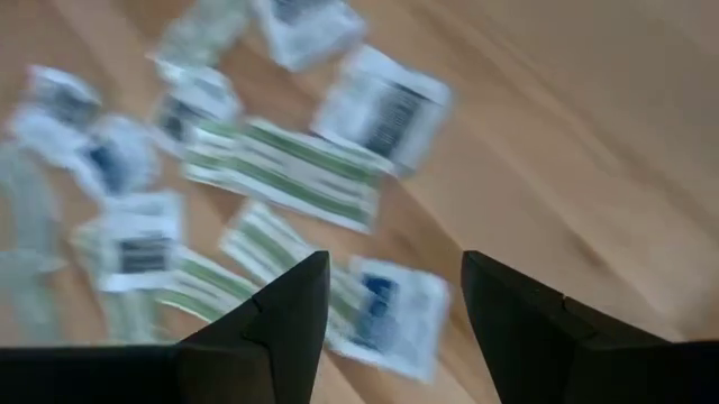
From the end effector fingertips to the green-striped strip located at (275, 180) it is 10.9 centimeters.
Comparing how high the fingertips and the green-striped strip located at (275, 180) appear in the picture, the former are lower.
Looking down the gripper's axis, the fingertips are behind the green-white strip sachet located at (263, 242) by 8.1 centimeters.
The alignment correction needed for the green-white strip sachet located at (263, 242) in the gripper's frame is 6.7 centimeters left and 3.5 centimeters down.
